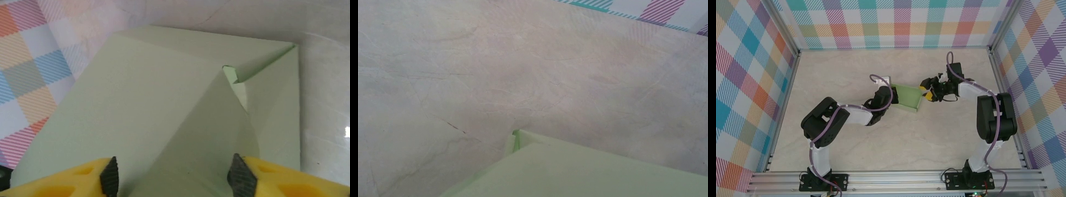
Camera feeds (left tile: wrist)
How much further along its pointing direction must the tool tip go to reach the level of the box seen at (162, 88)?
About 1.6 in along the axis.
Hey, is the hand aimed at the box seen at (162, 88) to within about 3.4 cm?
Yes.
